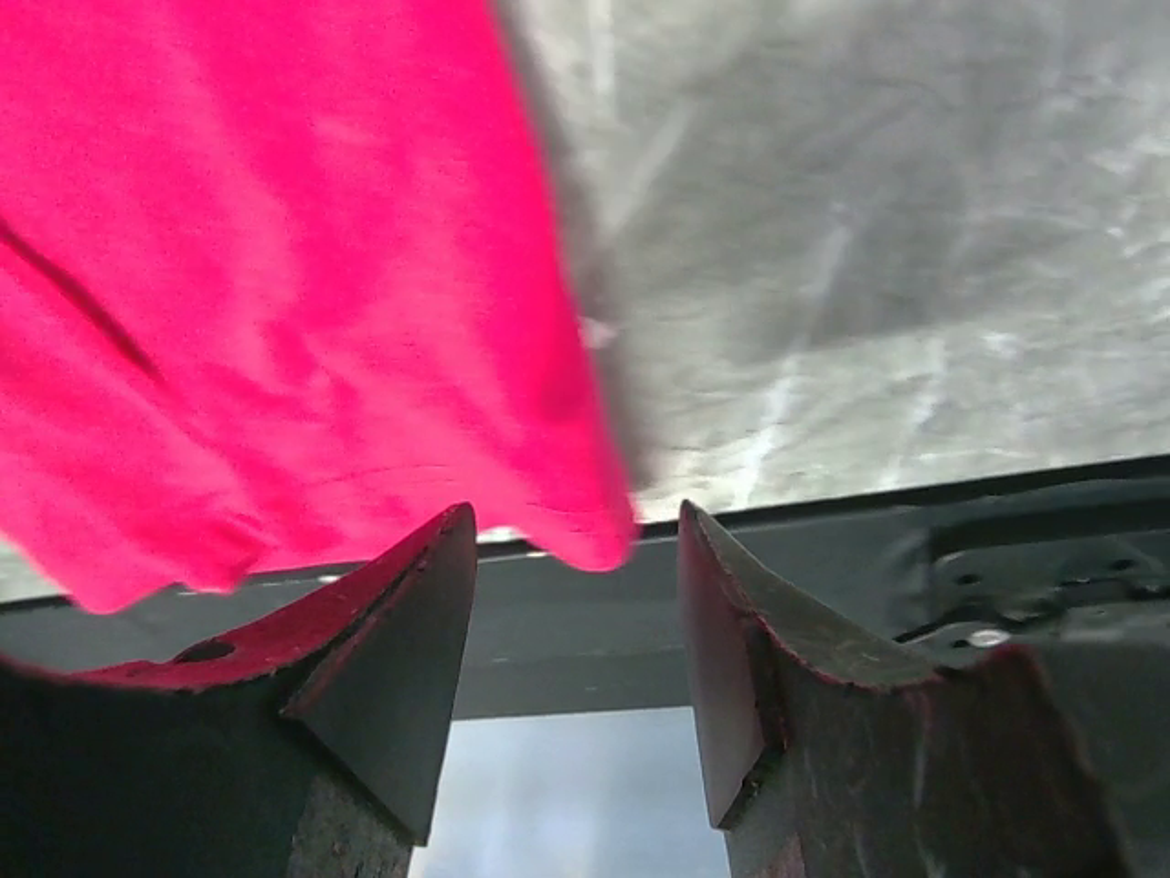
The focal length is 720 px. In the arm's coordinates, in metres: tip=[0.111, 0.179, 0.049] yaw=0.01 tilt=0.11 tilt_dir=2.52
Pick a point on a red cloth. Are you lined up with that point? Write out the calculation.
Red cloth: pixel (289, 337)
Spot straight below the gripper: (594, 396)
Gap right in the image ~ -0.072 m
Gap up in the image ~ 0.015 m
Image right, in the arm's axes = (cos(yaw), sin(yaw)) = (cos(0.01), sin(0.01)) = (1.000, 0.010)
Image up, in the arm's axes = (-sin(yaw), cos(yaw)) = (-0.010, 1.000)
Move = gap right * image right + gap up * image up = -0.072 * (1.000, 0.010) + 0.015 * (-0.010, 1.000) = (-0.072, 0.014) m
New position = tip + move = (0.111, 0.179) + (-0.072, 0.014) = (0.039, 0.193) m
Length of the move = sqrt((-0.072)**2 + 0.014**2) = 0.073 m
Lined up (within 0.02 m)? 0.073 >= 0.02, so no
